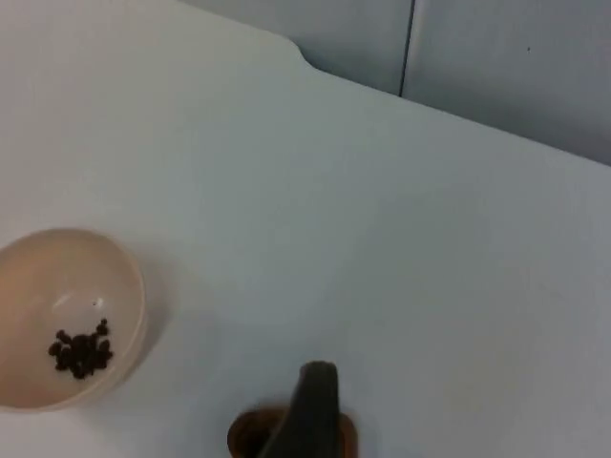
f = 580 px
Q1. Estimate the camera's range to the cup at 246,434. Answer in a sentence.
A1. The image puts the cup at 246,434 at a depth of 42.8 centimetres.

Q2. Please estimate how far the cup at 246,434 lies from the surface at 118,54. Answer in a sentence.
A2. Measured point to point, the cup at 246,434 and the surface at 118,54 are 44.2 centimetres apart.

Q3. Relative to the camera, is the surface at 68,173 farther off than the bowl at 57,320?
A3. Yep

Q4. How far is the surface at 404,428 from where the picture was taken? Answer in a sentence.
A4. The surface at 404,428 sits 44.3 centimetres from the camera.

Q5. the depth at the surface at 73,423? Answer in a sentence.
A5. The scene depth at the surface at 73,423 is 46.0 centimetres.

